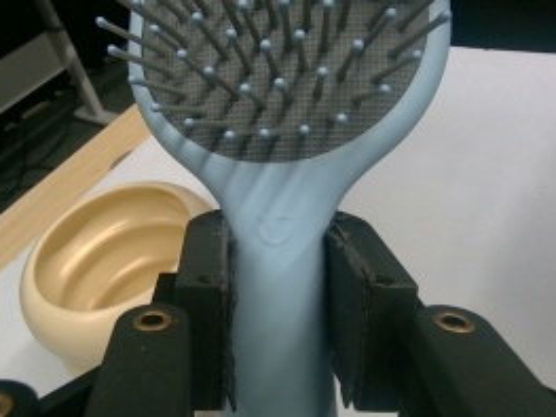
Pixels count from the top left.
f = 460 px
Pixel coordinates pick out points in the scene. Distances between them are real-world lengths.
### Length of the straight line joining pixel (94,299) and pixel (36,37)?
169.6cm

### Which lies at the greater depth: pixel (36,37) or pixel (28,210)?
pixel (36,37)

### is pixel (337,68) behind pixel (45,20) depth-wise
no

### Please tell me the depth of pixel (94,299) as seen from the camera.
25.3cm

